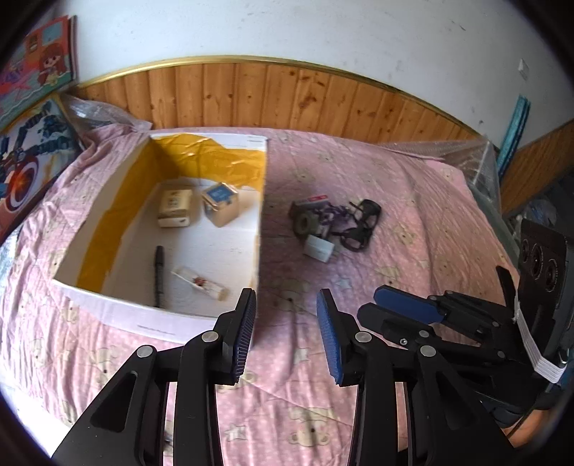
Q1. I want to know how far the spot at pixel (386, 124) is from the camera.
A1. 0.643 m

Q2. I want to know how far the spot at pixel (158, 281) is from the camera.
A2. 0.277 m

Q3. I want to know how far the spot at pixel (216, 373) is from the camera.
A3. 0.065 m

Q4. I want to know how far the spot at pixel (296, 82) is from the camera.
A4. 0.536 m

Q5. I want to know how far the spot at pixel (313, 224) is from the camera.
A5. 0.367 m

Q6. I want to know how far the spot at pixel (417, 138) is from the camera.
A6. 0.673 m

